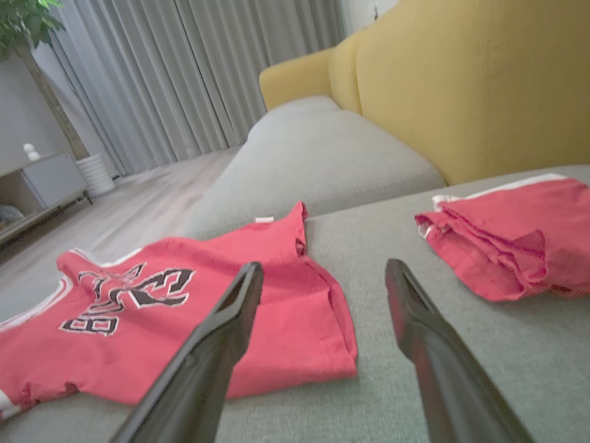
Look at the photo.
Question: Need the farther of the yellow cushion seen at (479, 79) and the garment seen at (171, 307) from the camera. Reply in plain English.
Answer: Farther: the yellow cushion

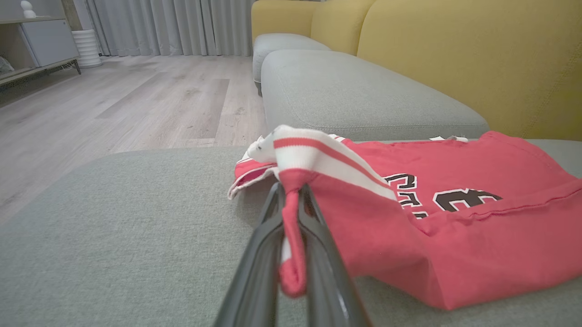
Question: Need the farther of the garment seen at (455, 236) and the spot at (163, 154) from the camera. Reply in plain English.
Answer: Farther: the spot at (163, 154)

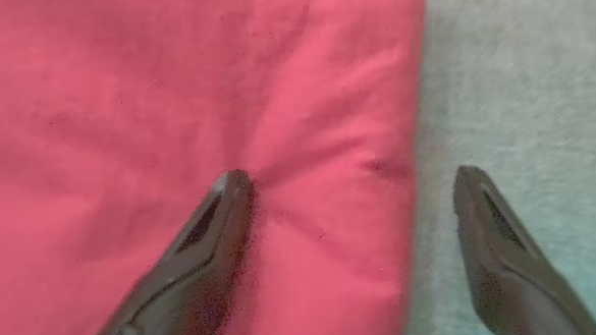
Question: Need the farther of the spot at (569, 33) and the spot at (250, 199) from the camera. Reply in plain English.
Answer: Farther: the spot at (569, 33)

